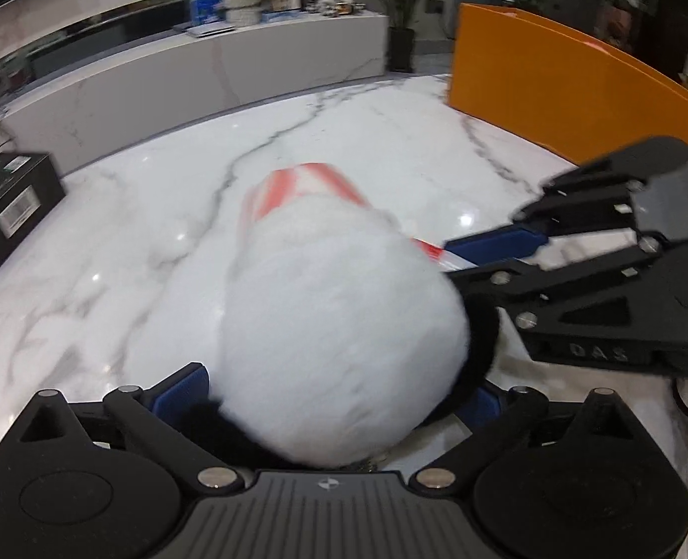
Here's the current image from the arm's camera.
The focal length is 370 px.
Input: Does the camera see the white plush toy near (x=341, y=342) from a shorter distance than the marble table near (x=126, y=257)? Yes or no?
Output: Yes
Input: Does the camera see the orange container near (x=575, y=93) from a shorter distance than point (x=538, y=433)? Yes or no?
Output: No
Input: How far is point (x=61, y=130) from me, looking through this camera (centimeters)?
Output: I'd say 90.3 cm.
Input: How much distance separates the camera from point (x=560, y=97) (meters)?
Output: Looks like 0.275 m.
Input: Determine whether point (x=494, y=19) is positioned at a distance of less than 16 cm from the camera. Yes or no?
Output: No
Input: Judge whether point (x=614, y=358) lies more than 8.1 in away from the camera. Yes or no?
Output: No
